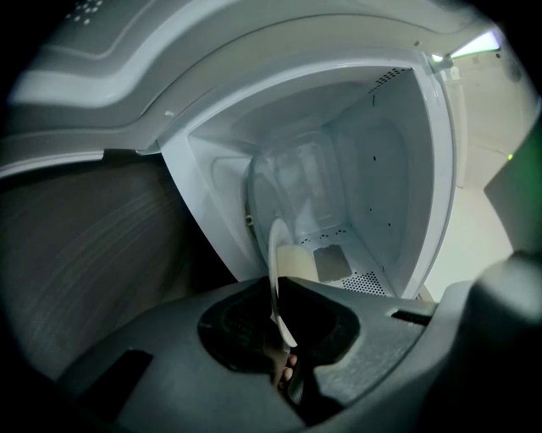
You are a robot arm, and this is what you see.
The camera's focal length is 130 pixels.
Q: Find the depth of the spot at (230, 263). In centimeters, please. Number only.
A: 12.2
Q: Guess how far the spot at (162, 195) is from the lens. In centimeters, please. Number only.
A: 9.4
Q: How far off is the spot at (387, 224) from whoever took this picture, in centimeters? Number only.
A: 17.6
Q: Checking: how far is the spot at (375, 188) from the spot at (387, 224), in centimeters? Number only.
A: 6.7
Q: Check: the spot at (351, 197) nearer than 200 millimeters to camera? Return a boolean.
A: false
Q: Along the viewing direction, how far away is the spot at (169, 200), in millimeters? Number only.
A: 101
